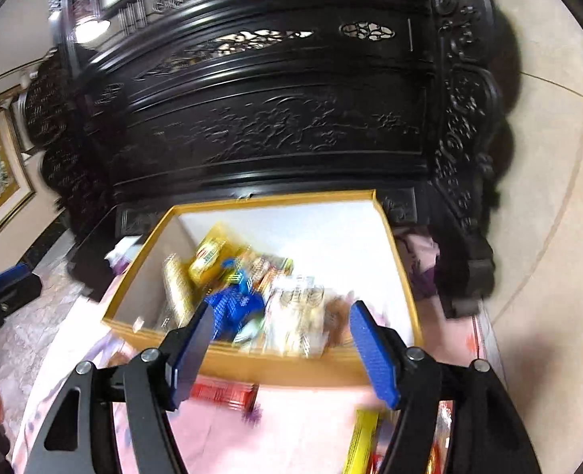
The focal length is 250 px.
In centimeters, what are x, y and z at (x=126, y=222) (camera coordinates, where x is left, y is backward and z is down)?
(35.4, -44.4, -3.4)

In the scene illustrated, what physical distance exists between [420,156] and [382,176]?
7.3cm

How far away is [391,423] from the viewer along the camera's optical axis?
0.642ft

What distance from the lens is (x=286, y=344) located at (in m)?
0.208

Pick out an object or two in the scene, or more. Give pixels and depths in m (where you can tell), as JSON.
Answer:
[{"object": "red packet", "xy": [224, 393], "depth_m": 0.237}, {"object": "yellow bar", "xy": [360, 453]}]

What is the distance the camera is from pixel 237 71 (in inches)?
11.26

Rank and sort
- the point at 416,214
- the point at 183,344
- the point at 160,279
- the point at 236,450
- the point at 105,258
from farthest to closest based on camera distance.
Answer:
the point at 105,258 > the point at 416,214 > the point at 160,279 > the point at 236,450 > the point at 183,344

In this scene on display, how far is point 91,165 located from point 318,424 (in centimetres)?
58.5

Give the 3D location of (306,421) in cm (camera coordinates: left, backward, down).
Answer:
(-1.8, -21.6, 20.2)

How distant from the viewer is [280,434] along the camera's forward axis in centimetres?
20.6

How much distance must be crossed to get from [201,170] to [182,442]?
16.25 inches

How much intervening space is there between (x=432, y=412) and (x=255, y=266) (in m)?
0.305

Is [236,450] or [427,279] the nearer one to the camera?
[236,450]

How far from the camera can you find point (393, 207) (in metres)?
0.370

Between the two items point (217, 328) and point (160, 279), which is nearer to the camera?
point (217, 328)

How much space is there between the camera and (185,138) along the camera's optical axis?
0.358 metres

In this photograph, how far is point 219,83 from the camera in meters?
0.296

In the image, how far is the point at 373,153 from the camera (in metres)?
0.349
